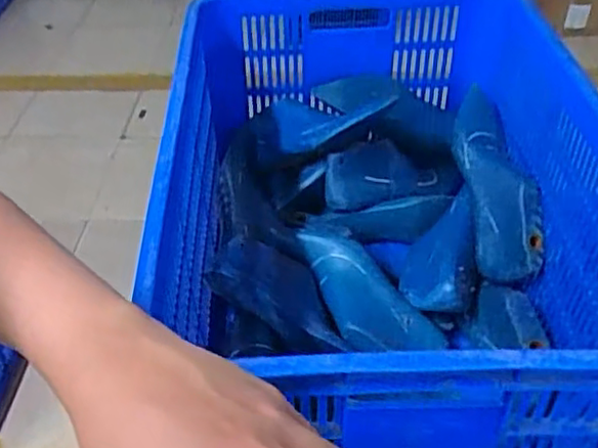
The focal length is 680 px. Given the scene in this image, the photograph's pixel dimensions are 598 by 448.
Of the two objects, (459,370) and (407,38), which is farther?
(407,38)

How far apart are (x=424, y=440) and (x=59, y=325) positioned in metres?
0.320

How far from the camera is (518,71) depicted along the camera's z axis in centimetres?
88.1

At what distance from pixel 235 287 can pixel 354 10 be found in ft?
1.300

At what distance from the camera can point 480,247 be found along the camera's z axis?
844mm

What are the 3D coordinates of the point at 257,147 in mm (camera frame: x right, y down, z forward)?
(-60, -109, 974)

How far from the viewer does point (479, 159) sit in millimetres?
875

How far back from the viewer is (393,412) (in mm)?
508

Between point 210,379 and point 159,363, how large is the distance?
0.083 feet

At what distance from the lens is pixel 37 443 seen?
4.668 feet

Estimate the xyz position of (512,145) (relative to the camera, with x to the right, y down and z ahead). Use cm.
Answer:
(26.6, -9.8, 87.2)

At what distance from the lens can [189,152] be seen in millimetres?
735

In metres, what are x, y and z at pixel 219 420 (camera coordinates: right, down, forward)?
(-0.035, 0.087, 0.300)

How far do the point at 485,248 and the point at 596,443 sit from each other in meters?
0.336

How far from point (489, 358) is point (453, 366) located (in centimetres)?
2.5

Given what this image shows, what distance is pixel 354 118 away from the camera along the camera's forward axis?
0.880m

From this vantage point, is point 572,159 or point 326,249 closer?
point 572,159

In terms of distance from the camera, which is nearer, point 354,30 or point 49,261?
point 49,261

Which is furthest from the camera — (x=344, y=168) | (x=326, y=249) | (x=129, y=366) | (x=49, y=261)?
(x=344, y=168)

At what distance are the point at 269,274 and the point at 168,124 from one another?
0.226m

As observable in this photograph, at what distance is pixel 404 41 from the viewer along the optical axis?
93.5 cm

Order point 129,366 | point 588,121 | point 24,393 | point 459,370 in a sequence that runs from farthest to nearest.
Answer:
point 24,393
point 588,121
point 459,370
point 129,366

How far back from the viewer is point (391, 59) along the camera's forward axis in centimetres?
97.8
